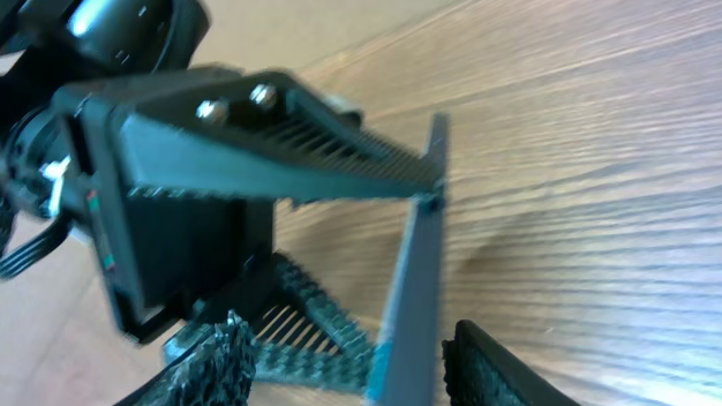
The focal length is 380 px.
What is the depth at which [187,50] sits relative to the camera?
0.613 ft

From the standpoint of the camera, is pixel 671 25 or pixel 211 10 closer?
pixel 671 25

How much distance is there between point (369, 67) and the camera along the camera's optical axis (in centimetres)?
49.1

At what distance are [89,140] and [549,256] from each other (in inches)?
9.15

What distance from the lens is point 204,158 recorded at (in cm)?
9.0

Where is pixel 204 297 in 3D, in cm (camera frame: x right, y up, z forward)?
(-6.6, -4.0, 15.7)

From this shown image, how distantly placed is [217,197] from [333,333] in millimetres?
71

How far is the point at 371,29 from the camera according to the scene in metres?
0.507

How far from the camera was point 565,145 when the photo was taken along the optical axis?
259 mm

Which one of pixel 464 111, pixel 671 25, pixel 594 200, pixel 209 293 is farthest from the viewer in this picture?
pixel 464 111

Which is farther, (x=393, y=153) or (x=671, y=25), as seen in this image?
(x=671, y=25)

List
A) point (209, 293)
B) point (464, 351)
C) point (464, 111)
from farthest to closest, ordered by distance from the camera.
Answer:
point (464, 111)
point (209, 293)
point (464, 351)

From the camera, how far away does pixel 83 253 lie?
0.711 meters

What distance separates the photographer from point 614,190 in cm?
22.5

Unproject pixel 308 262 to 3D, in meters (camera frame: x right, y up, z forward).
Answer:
(-0.050, -0.056, 0.357)

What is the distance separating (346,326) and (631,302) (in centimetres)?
14.8

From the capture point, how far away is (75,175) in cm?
10.7

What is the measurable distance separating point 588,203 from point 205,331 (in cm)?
22.3

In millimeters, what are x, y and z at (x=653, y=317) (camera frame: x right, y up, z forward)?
(142, -56, 182)

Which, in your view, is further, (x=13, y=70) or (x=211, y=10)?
(x=211, y=10)

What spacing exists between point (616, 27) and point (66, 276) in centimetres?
89.7

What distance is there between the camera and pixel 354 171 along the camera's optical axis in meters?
0.093

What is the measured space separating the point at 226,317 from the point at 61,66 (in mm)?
129
